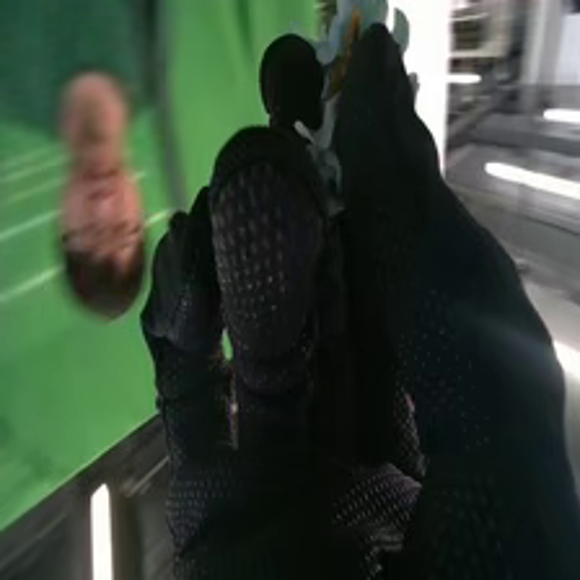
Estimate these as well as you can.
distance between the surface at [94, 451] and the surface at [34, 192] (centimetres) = 59.2
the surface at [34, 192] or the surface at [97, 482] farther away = surface at [97, 482]
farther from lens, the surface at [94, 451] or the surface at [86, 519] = surface at [86, 519]
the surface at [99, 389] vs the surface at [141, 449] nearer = surface at [99, 389]
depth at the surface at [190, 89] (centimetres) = 104.0
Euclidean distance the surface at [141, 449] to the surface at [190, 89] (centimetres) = 188.5
